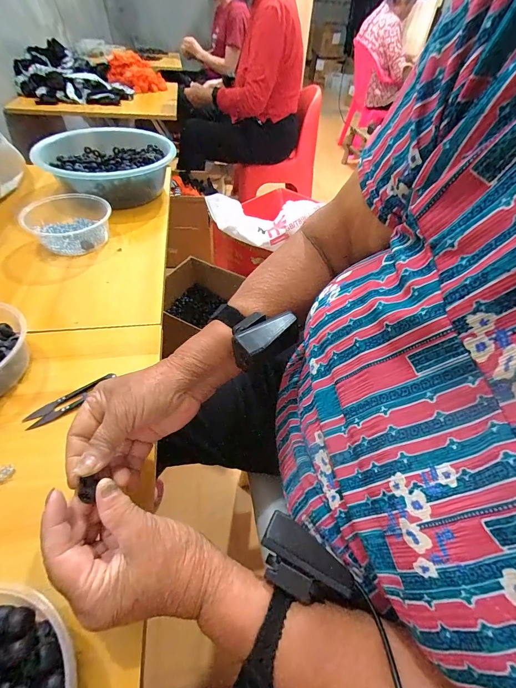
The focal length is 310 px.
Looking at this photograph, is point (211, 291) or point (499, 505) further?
point (211, 291)

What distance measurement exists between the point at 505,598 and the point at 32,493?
36.7 centimetres

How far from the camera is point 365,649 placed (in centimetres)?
19.2

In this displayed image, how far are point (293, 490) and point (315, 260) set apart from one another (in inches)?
9.09

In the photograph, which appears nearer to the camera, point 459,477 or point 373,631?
point 459,477

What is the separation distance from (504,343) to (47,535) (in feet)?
0.977

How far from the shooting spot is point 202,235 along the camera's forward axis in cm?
126.2

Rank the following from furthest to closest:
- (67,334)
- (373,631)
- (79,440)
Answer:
1. (67,334)
2. (79,440)
3. (373,631)

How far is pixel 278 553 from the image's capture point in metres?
0.226

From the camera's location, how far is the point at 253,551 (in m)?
0.695

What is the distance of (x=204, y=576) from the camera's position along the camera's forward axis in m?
0.219

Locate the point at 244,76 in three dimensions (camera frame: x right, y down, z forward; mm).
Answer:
(-53, -1051, 1206)

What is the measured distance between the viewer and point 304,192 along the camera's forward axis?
67.60 inches

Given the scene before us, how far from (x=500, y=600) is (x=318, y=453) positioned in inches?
5.49

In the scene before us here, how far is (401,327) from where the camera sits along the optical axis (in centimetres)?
17.5

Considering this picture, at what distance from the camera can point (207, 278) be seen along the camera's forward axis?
1.017 m

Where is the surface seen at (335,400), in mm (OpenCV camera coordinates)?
(58, 42, 229)

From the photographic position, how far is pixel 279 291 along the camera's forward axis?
1.007 feet

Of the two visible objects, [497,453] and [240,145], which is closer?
[497,453]

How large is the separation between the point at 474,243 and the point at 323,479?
195 mm

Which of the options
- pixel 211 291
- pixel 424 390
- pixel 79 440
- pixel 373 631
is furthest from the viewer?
pixel 211 291

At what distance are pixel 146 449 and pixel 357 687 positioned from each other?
0.226 metres

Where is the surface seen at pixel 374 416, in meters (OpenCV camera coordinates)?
(0.072, 0.045, 0.190)
